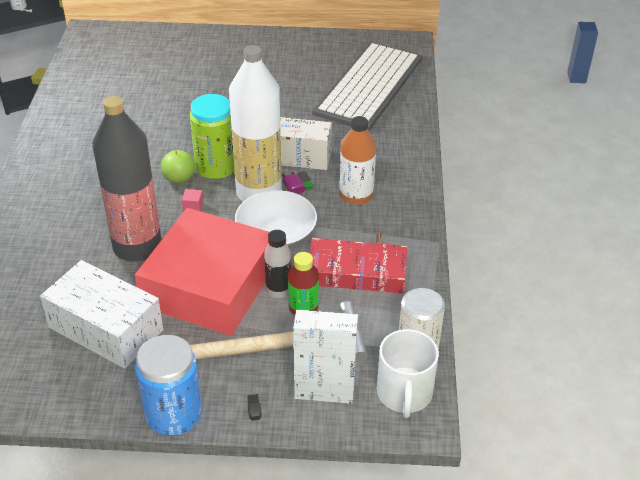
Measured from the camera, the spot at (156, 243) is 168 centimeters away.
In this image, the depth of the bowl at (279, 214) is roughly 176 centimeters.
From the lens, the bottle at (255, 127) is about 167 centimeters away.
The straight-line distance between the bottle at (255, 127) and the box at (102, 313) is 43 centimeters.
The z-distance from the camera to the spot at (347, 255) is 164 centimeters.
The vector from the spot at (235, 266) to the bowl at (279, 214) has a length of 23 centimeters.
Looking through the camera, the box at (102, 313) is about 148 centimeters away.
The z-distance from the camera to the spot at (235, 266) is 156 centimeters.
